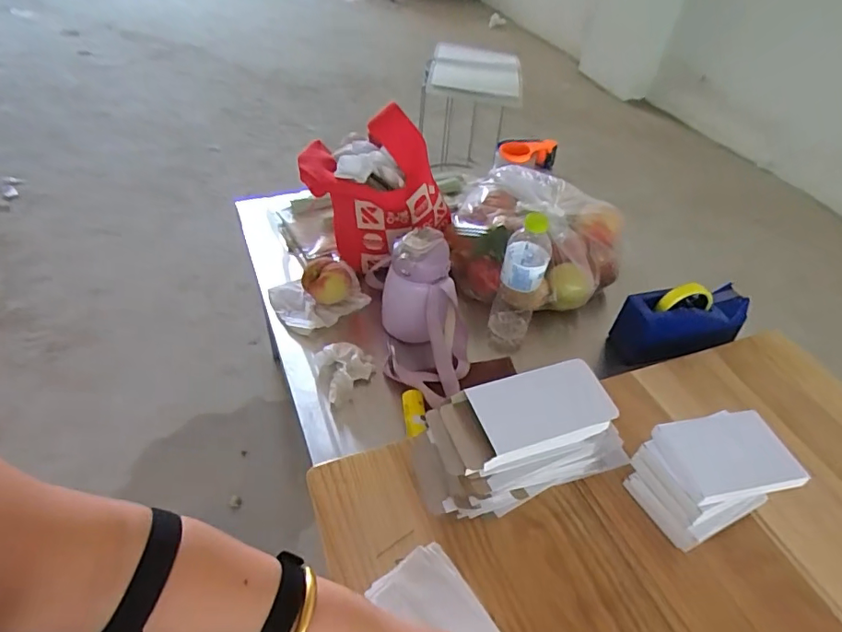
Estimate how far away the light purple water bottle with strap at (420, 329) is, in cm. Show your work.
Edges: (417, 227), (430, 407)
Physical span ≈ 27.1 cm
Span in the image = sqrt((430 - 417)^2 + (407 - 227)^2) = 180 px
Focal length ≈ 510 px
Distance = focal length * physical span / span in the image = 510 * 27.1 / 180 = 76.8 cm
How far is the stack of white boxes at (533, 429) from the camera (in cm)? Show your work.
Edges: (416, 480), (611, 399)
Physical span ≈ 24.3 cm
Span in the image = sqrt((611 - 416)^2 + (480 - 399)^2) = 211 px
Distance = focal length * physical span / span in the image = 510 * 24.3 / 211 = 58.7 cm
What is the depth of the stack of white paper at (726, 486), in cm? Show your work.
Edges: (640, 506), (773, 431)
Physical span ≈ 16.6 cm
Span in the image = sqrt((773 - 640)^2 + (506 - 431)^2) = 153 px
Distance = focal length * physical span / span in the image = 510 * 16.6 / 153 = 55.3 cm
